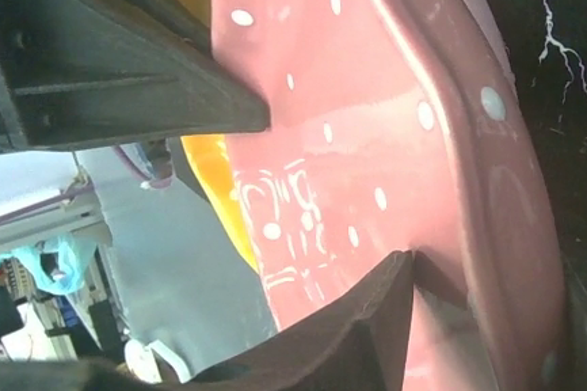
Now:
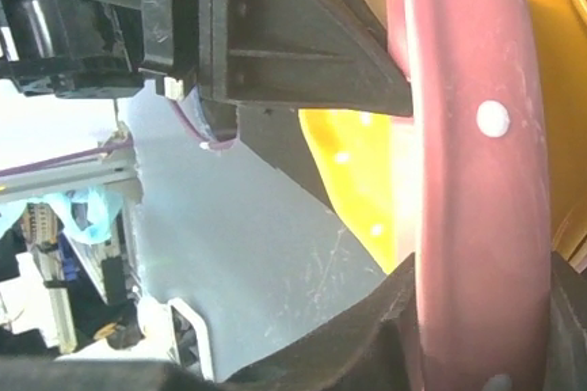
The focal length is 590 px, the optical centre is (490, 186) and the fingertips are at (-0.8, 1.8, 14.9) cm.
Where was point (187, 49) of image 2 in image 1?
out of view
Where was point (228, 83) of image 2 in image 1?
[26, 128]
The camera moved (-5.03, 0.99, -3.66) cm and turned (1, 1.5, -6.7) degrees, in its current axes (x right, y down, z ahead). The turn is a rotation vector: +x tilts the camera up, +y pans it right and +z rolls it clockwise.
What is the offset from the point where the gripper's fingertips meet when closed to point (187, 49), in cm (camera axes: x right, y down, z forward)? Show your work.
Same point in image 1: out of view, so can't triangulate
Estimated depth ≈ 21.7 cm
Right of the camera = (x - centre x) * depth / focal length = (187 - 490) * 21.7 / 590 = -11.1 cm
Down from the camera = (y - centre y) * depth / focal length = (49 - 186) * 21.7 / 590 = -5.0 cm
Offset = (right, down, depth) - fingertips = (-11.1, -5.0, 21.7) - (-0.8, 1.8, 14.9) = (-10.3, -6.8, 6.8) cm
Between the fingers? no
